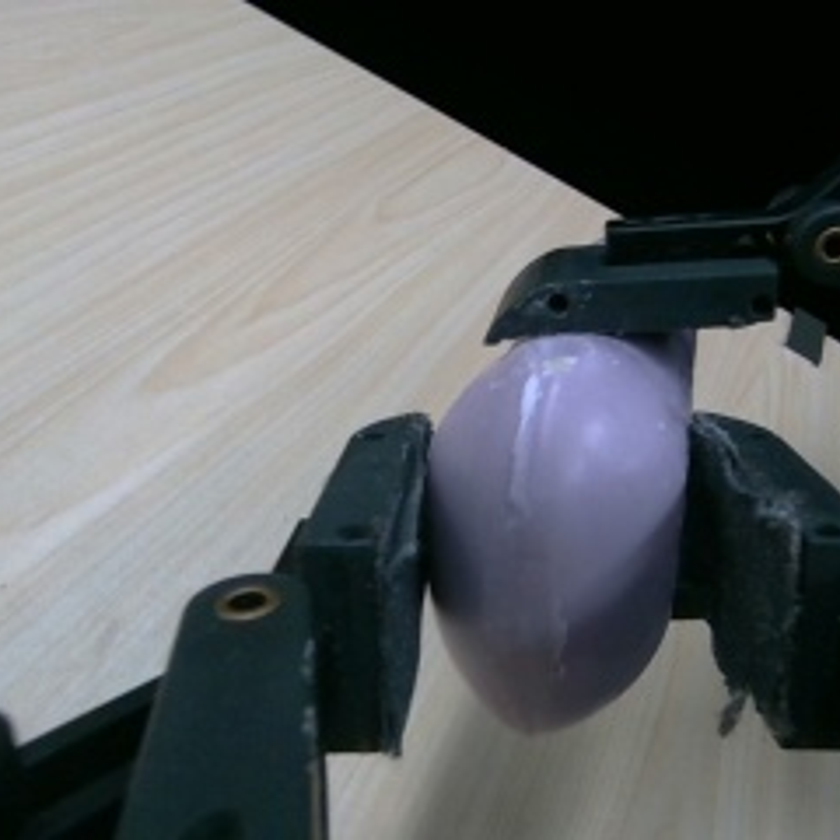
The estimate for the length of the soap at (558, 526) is 5 cm.
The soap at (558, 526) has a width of 3 cm.
